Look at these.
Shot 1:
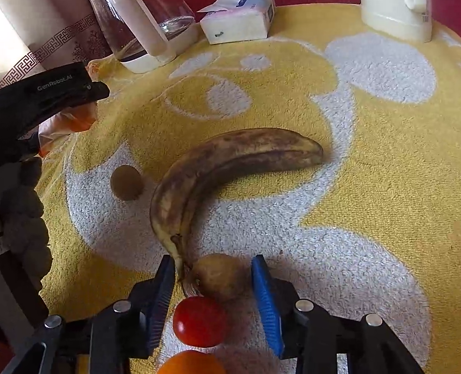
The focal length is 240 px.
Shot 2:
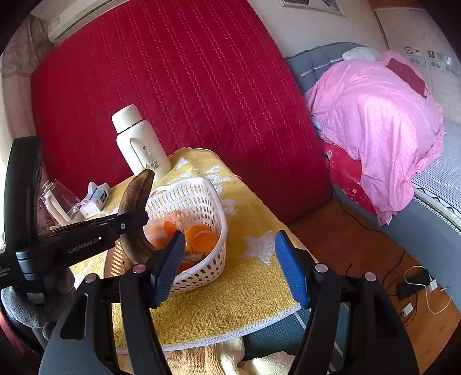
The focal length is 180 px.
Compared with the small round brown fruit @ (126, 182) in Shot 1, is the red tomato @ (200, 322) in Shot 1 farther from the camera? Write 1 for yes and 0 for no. 0
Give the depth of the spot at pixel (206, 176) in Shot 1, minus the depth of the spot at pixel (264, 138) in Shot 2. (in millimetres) -796 millimetres
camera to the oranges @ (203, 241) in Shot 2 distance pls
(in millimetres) 201 millimetres
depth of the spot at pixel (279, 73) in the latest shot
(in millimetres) 873 millimetres
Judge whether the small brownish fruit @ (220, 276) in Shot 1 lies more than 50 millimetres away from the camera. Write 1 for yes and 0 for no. 1
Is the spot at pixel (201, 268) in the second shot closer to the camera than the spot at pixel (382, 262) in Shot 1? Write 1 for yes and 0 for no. 0
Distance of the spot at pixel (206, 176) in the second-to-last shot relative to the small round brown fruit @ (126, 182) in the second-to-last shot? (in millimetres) 70 millimetres
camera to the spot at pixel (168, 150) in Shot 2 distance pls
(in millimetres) 885 millimetres
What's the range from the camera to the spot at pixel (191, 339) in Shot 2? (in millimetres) 128 millimetres
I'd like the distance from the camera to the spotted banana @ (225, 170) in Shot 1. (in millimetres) 147 millimetres
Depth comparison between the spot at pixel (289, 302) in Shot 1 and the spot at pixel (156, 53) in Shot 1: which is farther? the spot at pixel (156, 53) in Shot 1
